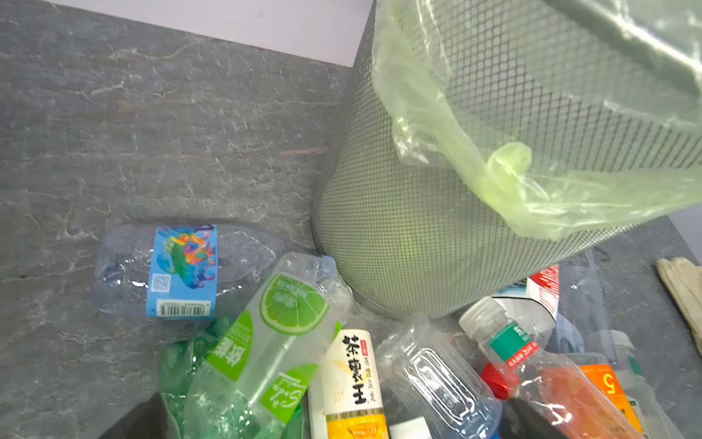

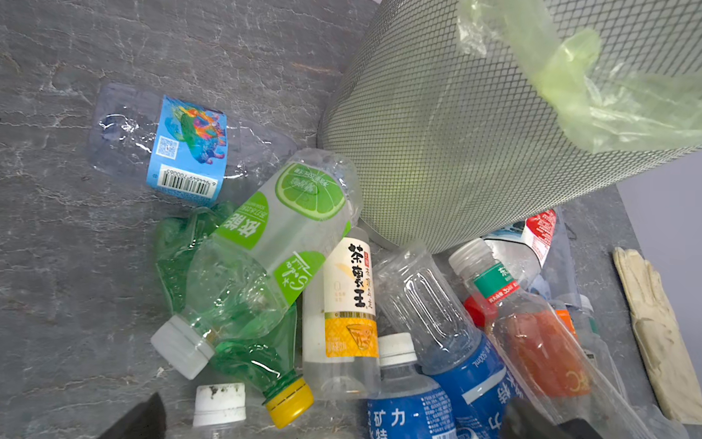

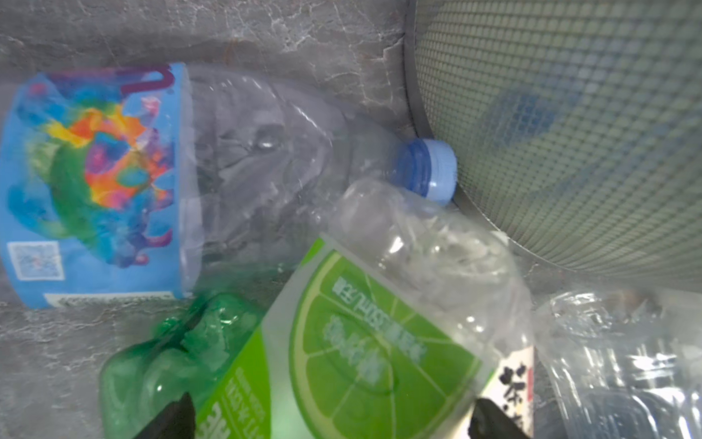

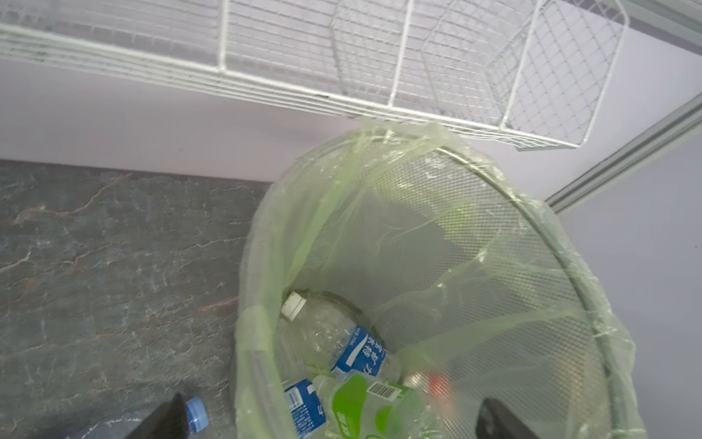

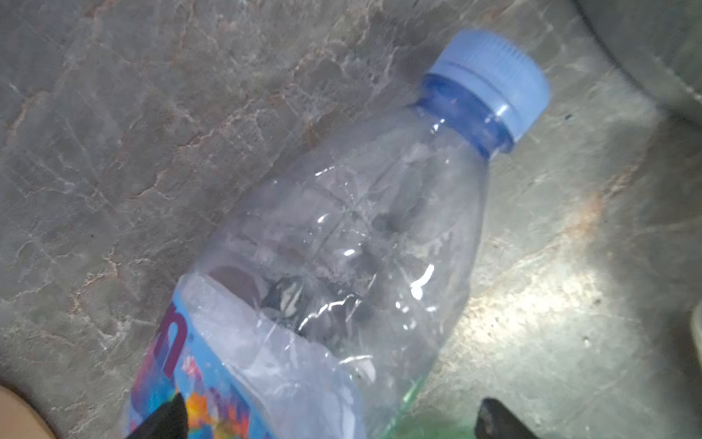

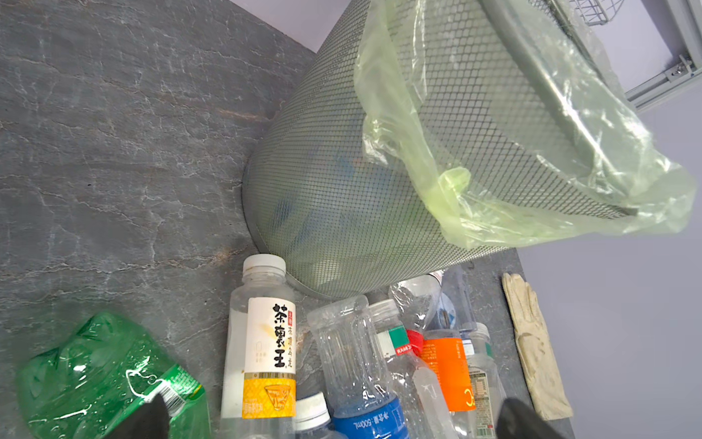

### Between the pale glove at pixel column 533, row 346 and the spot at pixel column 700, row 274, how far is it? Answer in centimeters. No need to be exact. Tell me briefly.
It comes to 30 cm.

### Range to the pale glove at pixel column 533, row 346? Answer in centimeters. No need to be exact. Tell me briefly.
Its depth is about 65 cm.

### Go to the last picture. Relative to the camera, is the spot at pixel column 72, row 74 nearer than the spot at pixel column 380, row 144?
No.

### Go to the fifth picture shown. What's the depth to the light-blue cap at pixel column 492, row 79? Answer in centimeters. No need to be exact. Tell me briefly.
Around 9 cm.

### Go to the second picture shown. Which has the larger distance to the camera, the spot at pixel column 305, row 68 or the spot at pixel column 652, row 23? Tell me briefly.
The spot at pixel column 305, row 68, by depth.

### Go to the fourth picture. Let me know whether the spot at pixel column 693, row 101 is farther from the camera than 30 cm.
Yes.

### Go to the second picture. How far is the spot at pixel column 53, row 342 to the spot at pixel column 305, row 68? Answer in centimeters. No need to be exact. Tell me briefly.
Close to 35 cm.

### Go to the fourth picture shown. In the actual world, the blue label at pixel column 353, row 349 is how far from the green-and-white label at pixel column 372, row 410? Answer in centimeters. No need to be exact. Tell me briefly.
It comes to 10 cm.

